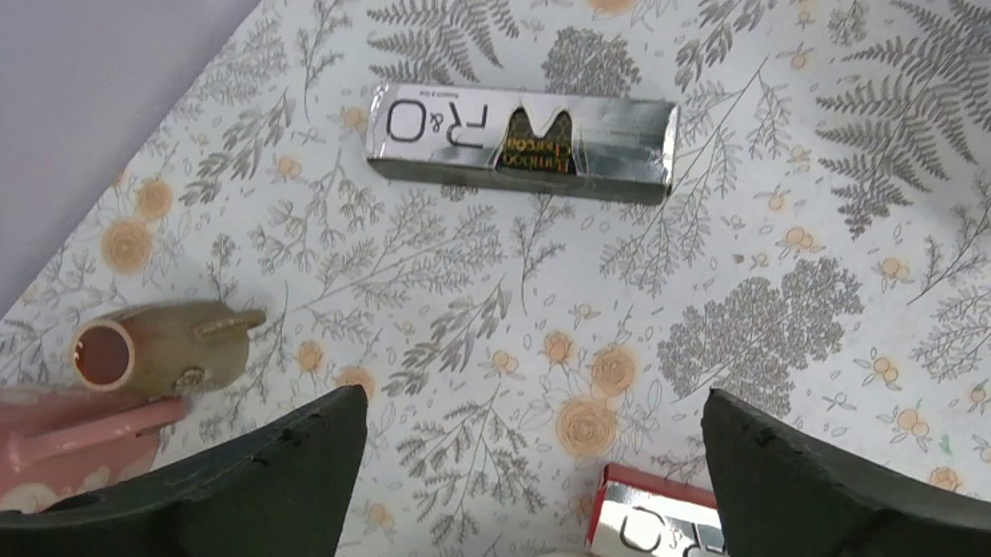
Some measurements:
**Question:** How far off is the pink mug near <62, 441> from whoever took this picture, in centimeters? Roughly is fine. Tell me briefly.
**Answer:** Roughly 33 centimeters.

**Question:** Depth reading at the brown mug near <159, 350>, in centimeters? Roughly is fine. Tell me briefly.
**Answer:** Close to 33 centimeters.

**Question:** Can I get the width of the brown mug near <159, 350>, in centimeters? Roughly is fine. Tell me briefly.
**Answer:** It's about 6 centimeters across.

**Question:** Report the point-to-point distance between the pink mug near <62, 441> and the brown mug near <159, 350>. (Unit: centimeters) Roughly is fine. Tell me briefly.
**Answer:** 8 centimeters

